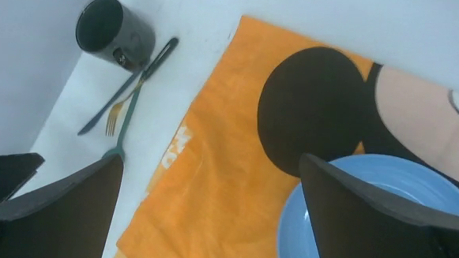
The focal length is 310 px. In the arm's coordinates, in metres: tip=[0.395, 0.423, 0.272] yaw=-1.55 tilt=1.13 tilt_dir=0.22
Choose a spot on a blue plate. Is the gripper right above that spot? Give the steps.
Blue plate: at (405, 178)
Spot straight below the gripper: (291, 174)
Error right in the image ≈ 0.118 m
Error up in the image ≈ -0.007 m
Image right, in the arm's axes = (cos(yaw), sin(yaw)) = (cos(-1.55), sin(-1.55)) = (0.021, -1.000)
Image up, in the arm's axes = (-sin(yaw), cos(yaw)) = (1.000, 0.021)
Move = error right × image right + error up × image up = 0.118 × (0.021, -1.000) + (-0.007) × (1.000, 0.021) = (-0.005, -0.118) m
Target = tip + move = (0.395, 0.423) + (-0.005, -0.118) = (0.390, 0.305) m
Distance to move = √((-0.005)² + (-0.118)²) = 0.118 m
Lined up (within 0.02 m)? 0.118 ≥ 0.02, so no
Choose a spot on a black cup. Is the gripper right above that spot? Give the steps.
Black cup: at (103, 35)
Spot straight below the gripper: (291, 174)
Error right in the image ≈ -0.268 m
Error up in the image ≈ 0.217 m
Image right, in the arm's axes = (cos(yaw), sin(yaw)) = (cos(-1.55), sin(-1.55)) = (0.021, -1.000)
Image up, in the arm's axes = (-sin(yaw), cos(yaw)) = (1.000, 0.021)
Move = error right × image right + error up × image up = -0.268 × (0.021, -1.000) + 0.217 × (1.000, 0.021) = (0.211, 0.273) m
Target = tip + move = (0.395, 0.423) + (0.211, 0.273) = (0.606, 0.696) m
Distance to move = √(0.211² + 0.273²) = 0.345 m
Lined up (within 0.02 m)? 0.345 ≥ 0.02, so no
